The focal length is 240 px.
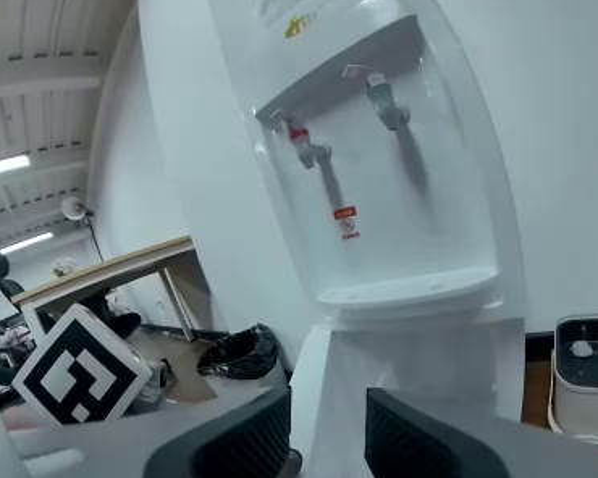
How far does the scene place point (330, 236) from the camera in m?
0.341

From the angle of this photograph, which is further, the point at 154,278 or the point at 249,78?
the point at 154,278

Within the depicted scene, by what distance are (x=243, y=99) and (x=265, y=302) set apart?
22.24 inches

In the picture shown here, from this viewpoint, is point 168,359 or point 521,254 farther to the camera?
point 168,359

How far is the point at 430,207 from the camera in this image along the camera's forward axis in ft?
0.818

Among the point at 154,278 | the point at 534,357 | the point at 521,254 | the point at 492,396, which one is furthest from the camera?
the point at 154,278

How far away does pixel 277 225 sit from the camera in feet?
2.048

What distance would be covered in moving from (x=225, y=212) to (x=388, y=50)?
2.085 ft

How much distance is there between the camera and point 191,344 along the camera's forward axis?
1853 millimetres

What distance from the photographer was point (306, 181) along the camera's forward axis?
0.342 metres

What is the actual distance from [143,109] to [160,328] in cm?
229.3

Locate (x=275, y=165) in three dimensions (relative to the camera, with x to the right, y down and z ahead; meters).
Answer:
(-0.034, -0.104, 0.344)

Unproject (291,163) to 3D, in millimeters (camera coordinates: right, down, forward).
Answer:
(-11, -106, 344)

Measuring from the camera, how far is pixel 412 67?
217 millimetres

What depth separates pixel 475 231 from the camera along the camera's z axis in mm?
215

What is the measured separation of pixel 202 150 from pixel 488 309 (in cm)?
83.8

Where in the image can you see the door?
(343, 396)

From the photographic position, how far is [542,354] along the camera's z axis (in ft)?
1.280
